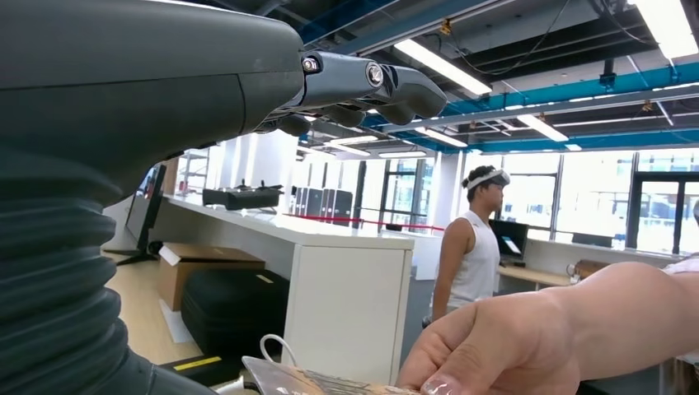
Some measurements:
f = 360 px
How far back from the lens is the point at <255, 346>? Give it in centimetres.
About 63.6cm.
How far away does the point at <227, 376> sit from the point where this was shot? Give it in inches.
About 21.7in.
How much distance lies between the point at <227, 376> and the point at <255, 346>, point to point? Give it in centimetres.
About 8.8cm.
